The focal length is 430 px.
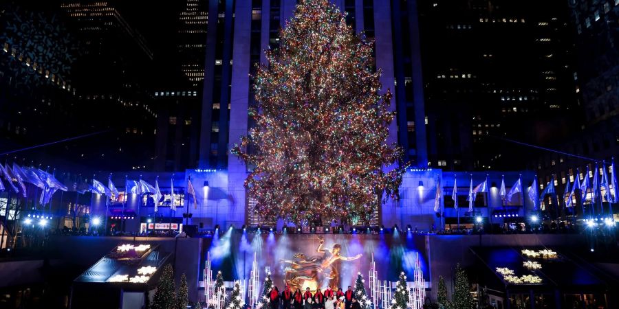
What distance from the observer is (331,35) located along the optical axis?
31.2 metres

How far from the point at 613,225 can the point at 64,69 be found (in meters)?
74.7

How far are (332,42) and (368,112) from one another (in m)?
5.89

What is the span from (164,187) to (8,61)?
2206cm

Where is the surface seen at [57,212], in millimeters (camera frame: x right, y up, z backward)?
(-33265, -7670, -56219)

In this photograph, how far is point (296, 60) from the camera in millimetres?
31094

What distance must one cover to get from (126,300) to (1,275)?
25.2 ft

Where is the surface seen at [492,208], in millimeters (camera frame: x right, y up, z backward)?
(23000, -6800, -53656)

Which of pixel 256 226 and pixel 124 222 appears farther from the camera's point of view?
pixel 124 222

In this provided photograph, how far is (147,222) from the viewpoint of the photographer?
163 ft

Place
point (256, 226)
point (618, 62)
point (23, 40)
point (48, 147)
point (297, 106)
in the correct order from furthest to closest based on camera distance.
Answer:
point (618, 62) > point (48, 147) > point (23, 40) > point (256, 226) > point (297, 106)

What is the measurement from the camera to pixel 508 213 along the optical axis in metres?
52.2

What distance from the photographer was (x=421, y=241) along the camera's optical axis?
28875 millimetres

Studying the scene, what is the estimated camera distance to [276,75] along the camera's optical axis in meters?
31.9

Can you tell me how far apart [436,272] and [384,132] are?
10481 millimetres

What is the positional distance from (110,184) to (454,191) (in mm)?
27851

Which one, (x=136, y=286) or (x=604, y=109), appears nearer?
(x=136, y=286)

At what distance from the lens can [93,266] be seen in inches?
1006

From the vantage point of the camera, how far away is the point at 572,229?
2942 cm

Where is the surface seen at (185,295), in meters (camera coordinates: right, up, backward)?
(-6.78, -7.71, -23.25)

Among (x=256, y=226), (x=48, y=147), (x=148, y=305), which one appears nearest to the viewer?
(x=148, y=305)

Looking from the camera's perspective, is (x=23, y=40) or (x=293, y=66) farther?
(x=23, y=40)

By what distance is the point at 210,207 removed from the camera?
4316 centimetres
